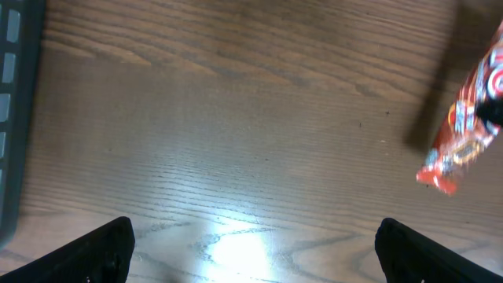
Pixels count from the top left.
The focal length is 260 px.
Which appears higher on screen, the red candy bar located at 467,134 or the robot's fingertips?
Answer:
the red candy bar located at 467,134
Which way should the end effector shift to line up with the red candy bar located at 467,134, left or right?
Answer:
right
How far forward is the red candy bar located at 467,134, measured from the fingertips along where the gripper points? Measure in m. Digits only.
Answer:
0.169
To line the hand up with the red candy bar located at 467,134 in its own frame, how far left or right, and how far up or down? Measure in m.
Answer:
0.222 to the right / 0.036 down
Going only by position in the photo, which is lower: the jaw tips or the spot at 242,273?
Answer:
the spot at 242,273
